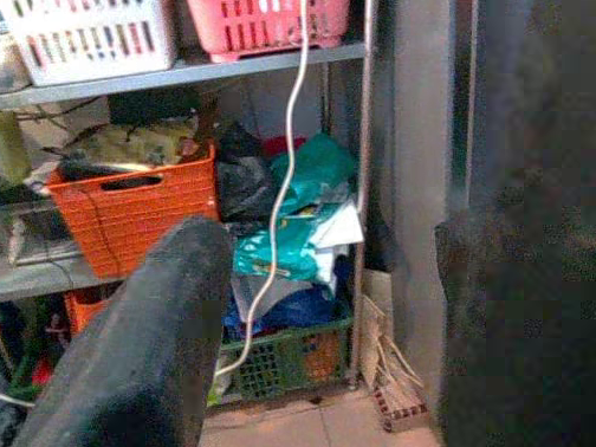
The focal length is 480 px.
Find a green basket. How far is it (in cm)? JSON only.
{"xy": [298, 358], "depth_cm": 104.2}
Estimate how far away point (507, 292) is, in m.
0.05
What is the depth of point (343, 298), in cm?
105.7
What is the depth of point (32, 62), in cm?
75.5
